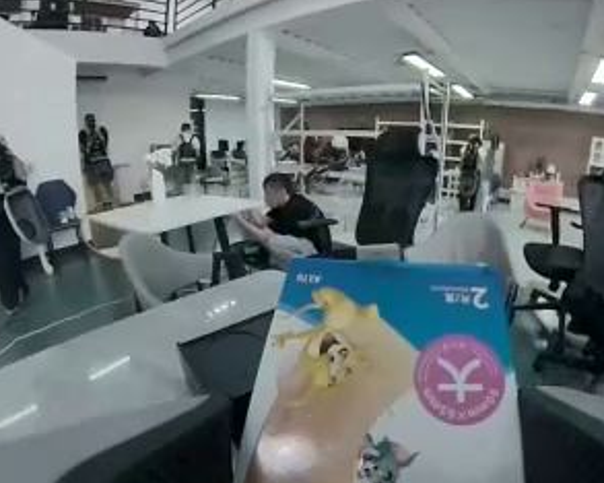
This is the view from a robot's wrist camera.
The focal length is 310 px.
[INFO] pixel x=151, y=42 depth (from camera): 4.6 m
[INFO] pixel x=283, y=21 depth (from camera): 3.1 m
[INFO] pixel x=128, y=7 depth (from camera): 4.4 m
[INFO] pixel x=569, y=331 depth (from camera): 1.0 m
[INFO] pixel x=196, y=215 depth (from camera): 1.5 m
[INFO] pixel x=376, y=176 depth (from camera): 1.7 m
